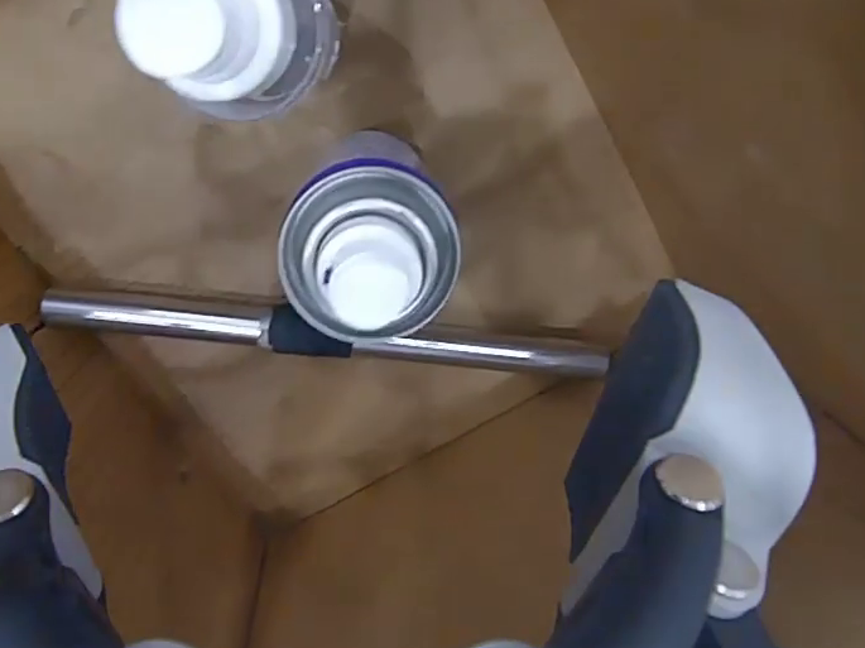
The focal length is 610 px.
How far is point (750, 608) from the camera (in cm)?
7.4
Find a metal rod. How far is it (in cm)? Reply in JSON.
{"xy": [110, 311], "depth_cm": 24.0}
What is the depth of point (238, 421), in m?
0.267
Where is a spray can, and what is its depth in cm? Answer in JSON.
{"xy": [369, 246], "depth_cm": 12.8}
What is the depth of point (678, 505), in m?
0.071
